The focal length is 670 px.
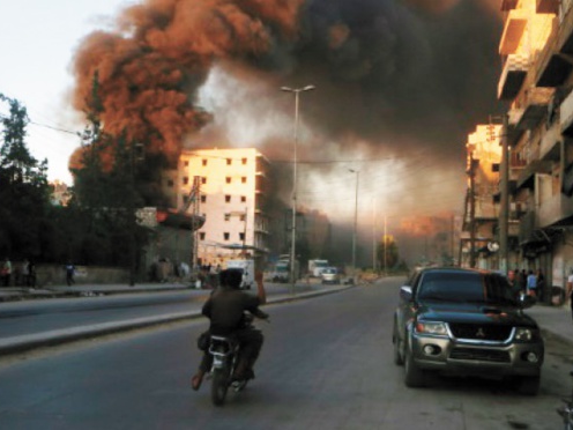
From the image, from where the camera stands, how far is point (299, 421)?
19.9 ft

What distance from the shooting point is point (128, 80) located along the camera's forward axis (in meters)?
51.8

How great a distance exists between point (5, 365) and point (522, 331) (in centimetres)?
682

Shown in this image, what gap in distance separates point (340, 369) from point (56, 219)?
117ft

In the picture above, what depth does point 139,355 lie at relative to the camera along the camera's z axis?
10.6 m

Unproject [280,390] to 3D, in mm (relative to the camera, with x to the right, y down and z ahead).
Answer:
(-73, 1995, 7664)

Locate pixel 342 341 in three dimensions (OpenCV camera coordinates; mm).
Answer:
(1101, 2487, 13225)

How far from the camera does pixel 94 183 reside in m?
48.6

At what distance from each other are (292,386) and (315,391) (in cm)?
40

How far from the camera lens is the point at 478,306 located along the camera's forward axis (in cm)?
798

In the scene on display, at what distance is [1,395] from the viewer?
7059 millimetres

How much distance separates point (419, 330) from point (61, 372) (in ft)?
15.0

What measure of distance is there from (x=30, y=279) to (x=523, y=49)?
34538 millimetres

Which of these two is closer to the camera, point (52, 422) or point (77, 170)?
point (52, 422)

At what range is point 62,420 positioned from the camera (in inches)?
232

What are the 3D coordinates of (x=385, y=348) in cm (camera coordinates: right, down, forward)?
(178, 240, 1213)

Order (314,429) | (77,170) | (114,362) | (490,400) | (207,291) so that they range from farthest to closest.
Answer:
(77,170) > (207,291) > (114,362) > (490,400) > (314,429)

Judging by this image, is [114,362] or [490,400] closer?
[490,400]

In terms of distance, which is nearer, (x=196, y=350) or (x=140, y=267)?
(x=196, y=350)

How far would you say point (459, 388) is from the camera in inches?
314

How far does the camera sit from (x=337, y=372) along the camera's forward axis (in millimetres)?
9058

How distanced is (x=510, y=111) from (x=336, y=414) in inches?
1792

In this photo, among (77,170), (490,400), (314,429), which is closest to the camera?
(314,429)
